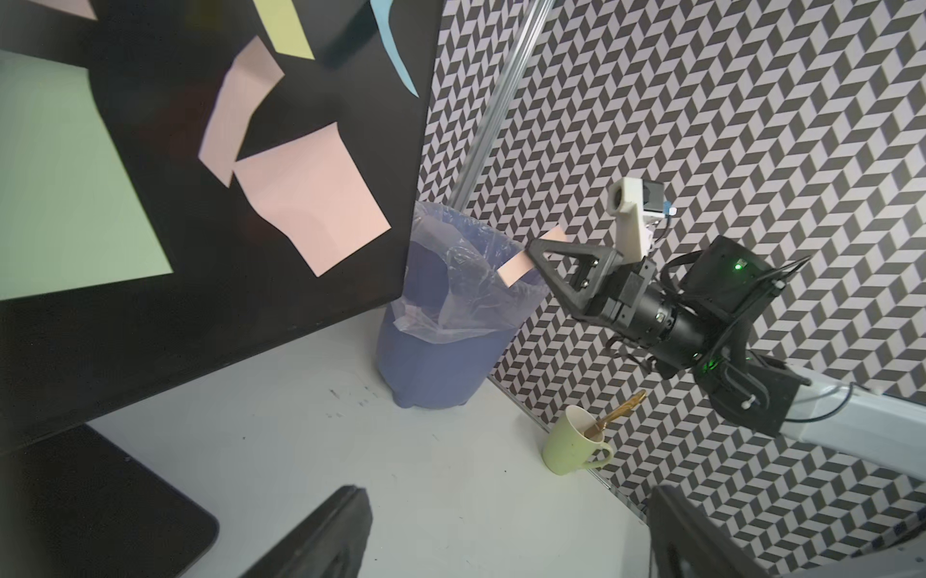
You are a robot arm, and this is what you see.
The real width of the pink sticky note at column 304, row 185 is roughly 6.9 cm.
